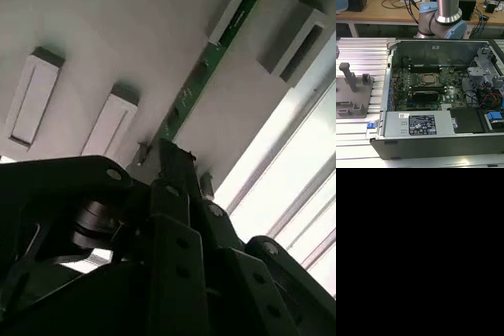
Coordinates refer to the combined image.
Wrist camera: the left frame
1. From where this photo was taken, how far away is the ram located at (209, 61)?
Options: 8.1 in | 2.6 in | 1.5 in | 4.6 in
8.1 in
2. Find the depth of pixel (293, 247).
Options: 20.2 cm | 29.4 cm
29.4 cm
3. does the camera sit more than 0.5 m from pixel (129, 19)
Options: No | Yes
No
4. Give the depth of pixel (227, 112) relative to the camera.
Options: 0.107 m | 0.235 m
0.235 m
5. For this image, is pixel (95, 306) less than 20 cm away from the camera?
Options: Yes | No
Yes
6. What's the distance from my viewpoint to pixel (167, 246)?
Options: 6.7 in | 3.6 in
3.6 in
